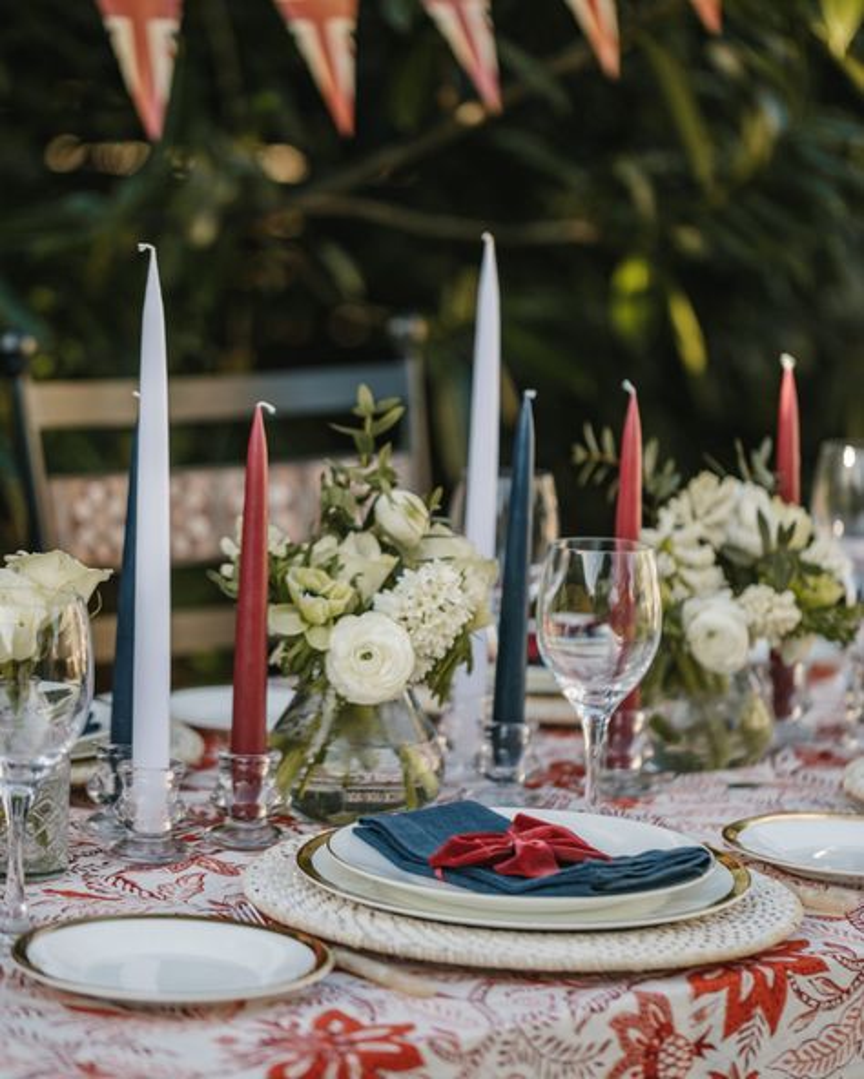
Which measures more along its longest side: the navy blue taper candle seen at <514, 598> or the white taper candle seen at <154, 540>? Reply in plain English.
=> Regardless of how they appear in the image, the bigger of the navy blue taper candle seen at <514, 598> and the white taper candle seen at <154, 540> is the white taper candle.
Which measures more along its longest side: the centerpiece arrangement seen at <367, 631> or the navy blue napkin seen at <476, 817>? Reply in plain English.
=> Regardless of how they appear in the image, the bigger of the centerpiece arrangement seen at <367, 631> and the navy blue napkin seen at <476, 817> is the centerpiece arrangement.
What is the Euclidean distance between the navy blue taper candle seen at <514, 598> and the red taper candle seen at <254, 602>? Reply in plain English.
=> The navy blue taper candle seen at <514, 598> and the red taper candle seen at <254, 602> sit about 0.23 metres from each other.
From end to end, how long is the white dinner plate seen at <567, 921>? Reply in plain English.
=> In the real world, the longest dimension of the white dinner plate seen at <567, 921> is about 0.25 metres.
